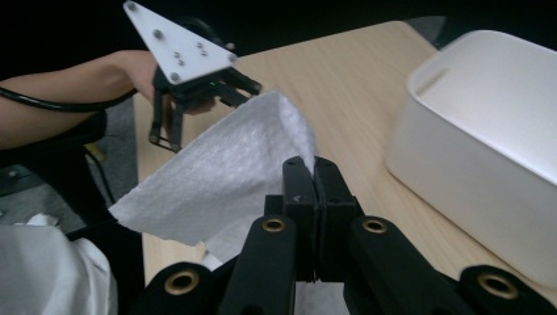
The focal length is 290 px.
Estimate the depth separation of the spot at (x=111, y=198) relative to the spot at (x=82, y=68).
45.9 cm
Need depth of the spot at (x=0, y=145) from the camera.
38.9 cm
At what distance from the camera does the spot at (x=428, y=169) appear?
33.8 cm
Report the depth value at the spot at (x=338, y=176).
8.9 cm
